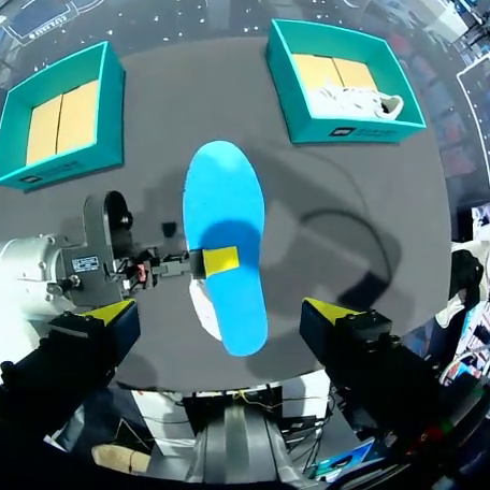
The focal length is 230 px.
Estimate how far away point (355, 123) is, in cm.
38.2
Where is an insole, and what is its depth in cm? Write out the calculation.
Location: (226, 242)
Opposite edges: (190, 249), (261, 248)
Size in the image = √((261 − 190)² + (249 − 248)²) = 71 px
Real size ≈ 7.6 cm
Depth = focal length × real size ÷ size in the image = 230 × 7.6 ÷ 71 = 24.6 cm
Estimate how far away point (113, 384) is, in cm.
48.0
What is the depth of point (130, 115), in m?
0.51
